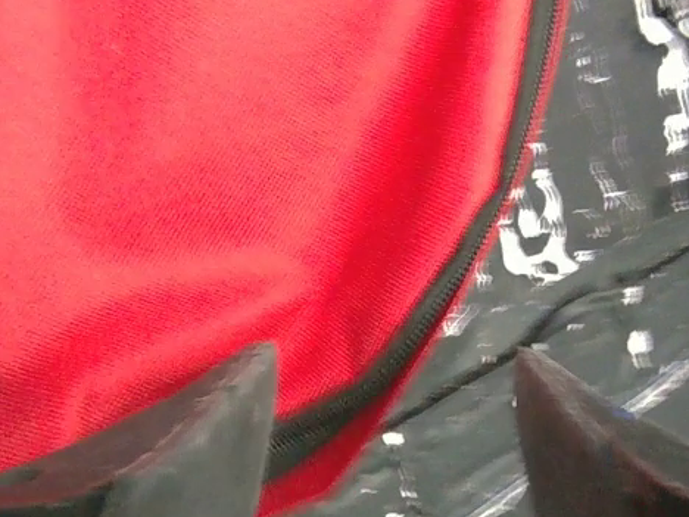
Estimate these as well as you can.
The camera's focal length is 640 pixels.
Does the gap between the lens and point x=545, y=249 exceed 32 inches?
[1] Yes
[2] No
[2]
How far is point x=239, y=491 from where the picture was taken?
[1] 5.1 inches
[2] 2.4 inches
[1]
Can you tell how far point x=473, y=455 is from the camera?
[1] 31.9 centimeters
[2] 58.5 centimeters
[1]
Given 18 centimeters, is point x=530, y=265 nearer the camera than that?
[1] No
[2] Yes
[1]
